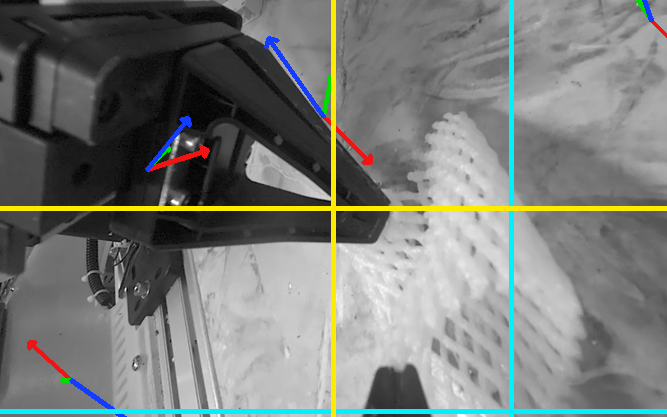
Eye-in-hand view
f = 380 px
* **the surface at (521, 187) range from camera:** 13.8 centimeters
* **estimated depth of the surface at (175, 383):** 30.0 centimeters
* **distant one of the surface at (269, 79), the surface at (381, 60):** The surface at (381, 60)
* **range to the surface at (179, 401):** 28.8 centimeters
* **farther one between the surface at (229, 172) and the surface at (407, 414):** The surface at (229, 172)
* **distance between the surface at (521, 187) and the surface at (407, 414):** 9.4 centimeters
